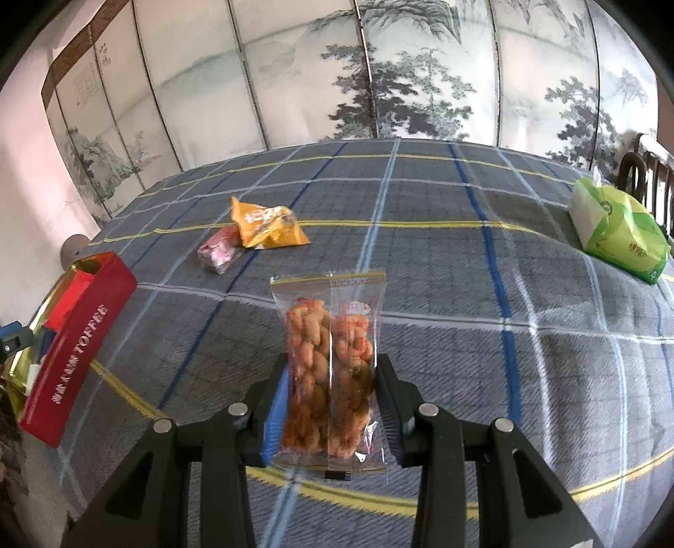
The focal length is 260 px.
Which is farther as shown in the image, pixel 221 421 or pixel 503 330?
pixel 503 330

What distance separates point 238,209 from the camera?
22.3cm

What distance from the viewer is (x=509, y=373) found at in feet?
0.382

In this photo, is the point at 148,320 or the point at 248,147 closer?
the point at 148,320

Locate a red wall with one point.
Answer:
(80, 350)

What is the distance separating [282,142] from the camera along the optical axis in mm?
969

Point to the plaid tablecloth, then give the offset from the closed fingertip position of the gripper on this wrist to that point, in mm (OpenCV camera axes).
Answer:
(442,295), offset (75, -34, 37)

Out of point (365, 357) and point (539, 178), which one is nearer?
point (365, 357)

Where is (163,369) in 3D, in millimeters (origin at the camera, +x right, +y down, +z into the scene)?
(-127, 59, 159)

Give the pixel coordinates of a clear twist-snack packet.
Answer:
[331, 371]

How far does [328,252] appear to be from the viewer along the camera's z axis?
8.62 inches

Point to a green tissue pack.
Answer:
(619, 232)

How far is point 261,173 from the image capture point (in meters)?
0.420

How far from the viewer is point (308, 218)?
26.7 centimetres

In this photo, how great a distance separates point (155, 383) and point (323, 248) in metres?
0.178

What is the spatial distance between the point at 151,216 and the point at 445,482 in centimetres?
57.6

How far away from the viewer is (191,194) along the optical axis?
0.437 metres

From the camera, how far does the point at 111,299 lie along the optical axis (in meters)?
0.208

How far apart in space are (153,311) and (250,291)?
0.356 ft

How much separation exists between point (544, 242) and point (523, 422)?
0.537 feet

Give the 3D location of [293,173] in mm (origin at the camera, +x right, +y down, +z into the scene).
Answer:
(-61, -190, 382)
